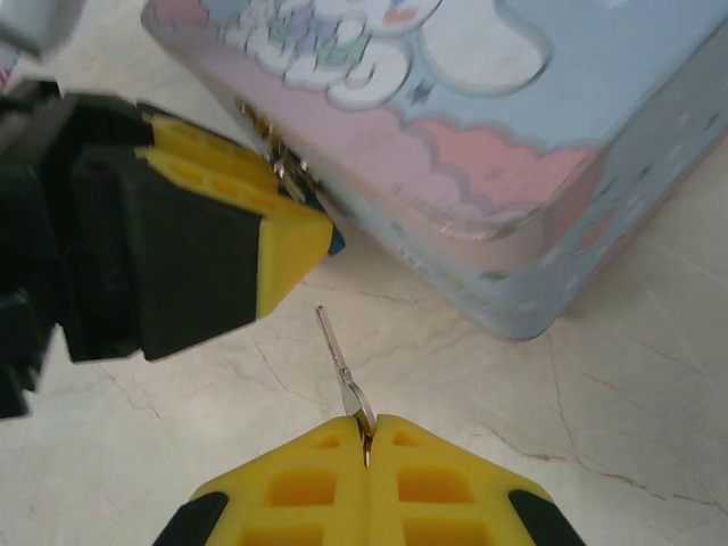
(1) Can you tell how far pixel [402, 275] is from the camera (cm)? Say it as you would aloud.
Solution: Nineteen centimetres.
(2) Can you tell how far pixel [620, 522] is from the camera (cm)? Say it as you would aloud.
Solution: Thirteen centimetres.
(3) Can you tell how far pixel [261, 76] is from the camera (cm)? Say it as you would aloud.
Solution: Twelve centimetres.
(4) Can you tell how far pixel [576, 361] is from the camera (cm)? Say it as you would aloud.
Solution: Fifteen centimetres.
